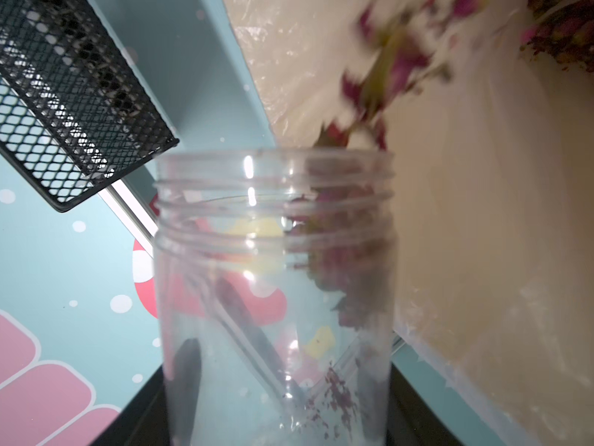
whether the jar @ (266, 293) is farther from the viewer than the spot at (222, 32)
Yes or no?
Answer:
no
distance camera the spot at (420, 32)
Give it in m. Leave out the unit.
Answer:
0.165
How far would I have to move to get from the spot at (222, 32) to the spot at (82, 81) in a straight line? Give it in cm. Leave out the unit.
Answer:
23.4
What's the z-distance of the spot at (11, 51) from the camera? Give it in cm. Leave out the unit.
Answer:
12.5
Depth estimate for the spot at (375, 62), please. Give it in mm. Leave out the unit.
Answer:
159
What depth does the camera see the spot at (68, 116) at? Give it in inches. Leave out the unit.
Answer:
5.5
